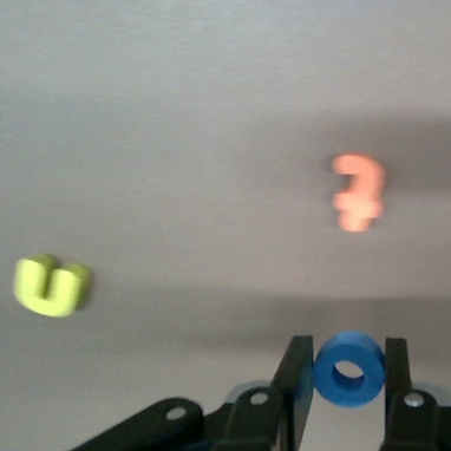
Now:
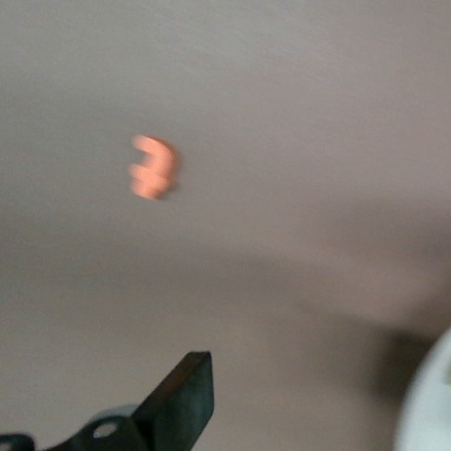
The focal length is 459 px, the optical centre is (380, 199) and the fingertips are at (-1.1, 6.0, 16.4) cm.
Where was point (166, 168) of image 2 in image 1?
[379, 189]
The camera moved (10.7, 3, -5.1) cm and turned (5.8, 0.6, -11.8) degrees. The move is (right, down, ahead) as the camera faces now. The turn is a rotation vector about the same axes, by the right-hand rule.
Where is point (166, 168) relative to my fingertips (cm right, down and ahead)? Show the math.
In image 1: (379, 189)
Lens distortion: small
Without the rotation = (379, 189) rotated by (-5.8, -0.6, 11.8) degrees = (372, 235)
Disparity in x = 372 - 166 = 206 px
Pixels from centre = 372 - 380 = -8 px
Depth = (focal length * move right - pixels from centre * move ahead) / disparity = (459 * 10.7 - (-8) * (-5.1)) / 206 = (4911.3 - 40.8) / 206 = 4870.5 / 206 = 23.6 cm
Right of the camera = (x - centre x) * depth / focal length = (166 - 380) * 23.6 / 459 = -11.0 cm
Down from the camera = (y - centre y) * depth / focal length = (168 - 199) * 23.6 / 459 = -1.6 cm
From the fingertips = (right, down, depth) - fingertips = (-11.0, -1.6, 23.6) - (-1.1, 6.0, 16.4) = (-9.9, -7.6, 7.2) cm
If I closed now, would that point be between the fingertips? no
